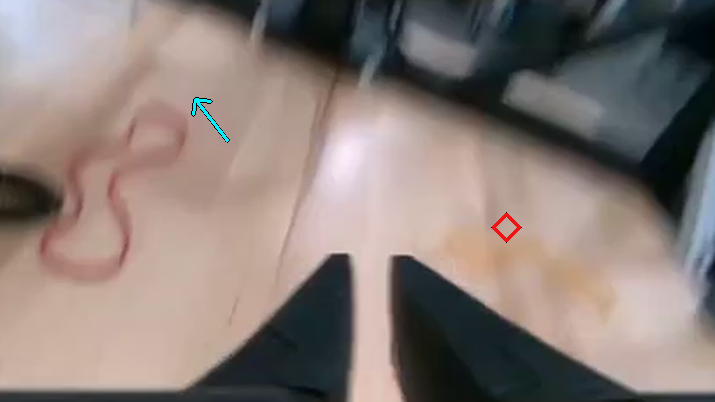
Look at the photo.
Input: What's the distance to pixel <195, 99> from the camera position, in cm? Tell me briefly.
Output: The estimated depth of pixel <195, 99> from the camera is 38.9 cm.
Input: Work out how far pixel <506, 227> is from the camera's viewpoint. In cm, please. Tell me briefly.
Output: The range from the camera to pixel <506, 227> is 42.6 cm.
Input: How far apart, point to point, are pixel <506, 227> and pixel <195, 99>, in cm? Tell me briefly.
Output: The actual distance between pixel <506, 227> and pixel <195, 99> is close to 24.2 cm.
